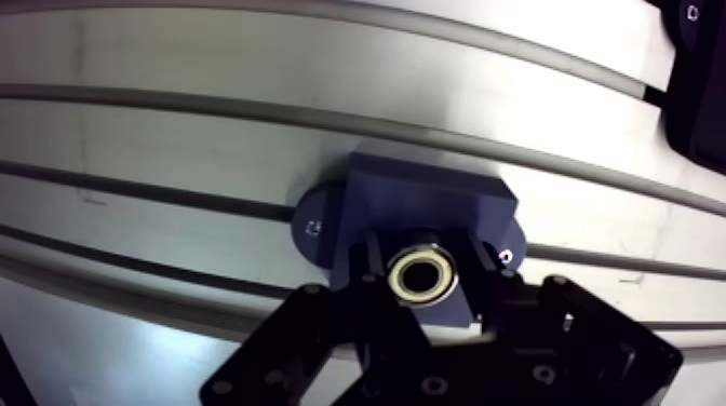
(1) distance from camera to pixel (628,253)?
Solution: 21 cm.
(2) What is the depth value of pixel (394,66)?
Solution: 17 cm.
(3) Quick one: how much further out is pixel (225,23) than pixel (599,377)?
Solution: 7 cm.
(4) From where the camera stands, is pixel (688,294) or pixel (57,36) closer?
Solution: Pixel (57,36).
